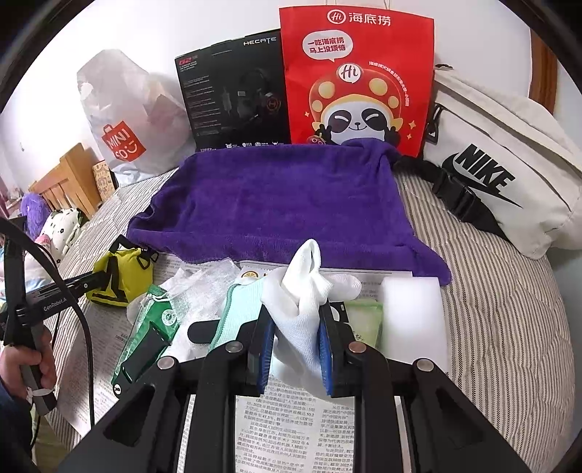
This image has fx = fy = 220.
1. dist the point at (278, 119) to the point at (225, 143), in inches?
Approximately 4.8 in.
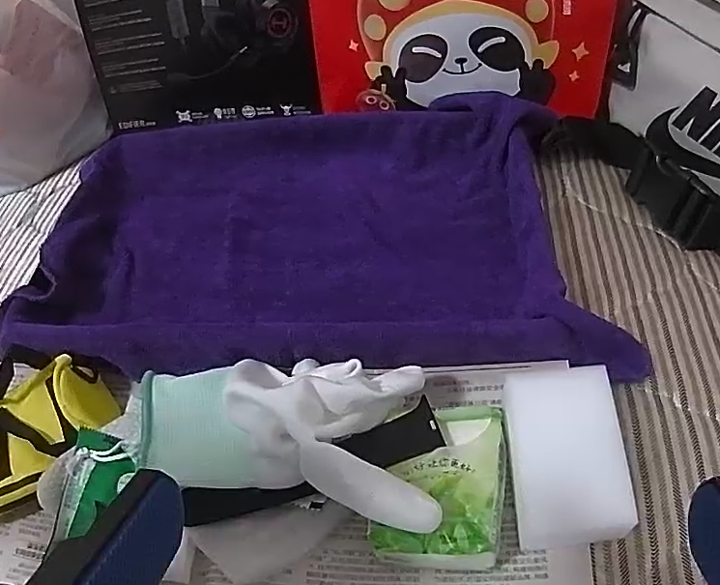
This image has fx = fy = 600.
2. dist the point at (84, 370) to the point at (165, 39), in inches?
Approximately 11.3 in.
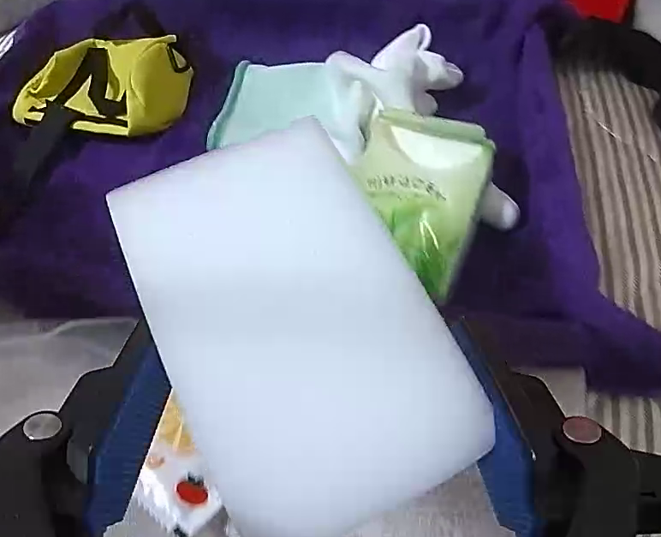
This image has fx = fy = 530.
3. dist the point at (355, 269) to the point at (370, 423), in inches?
Approximately 1.1 in.
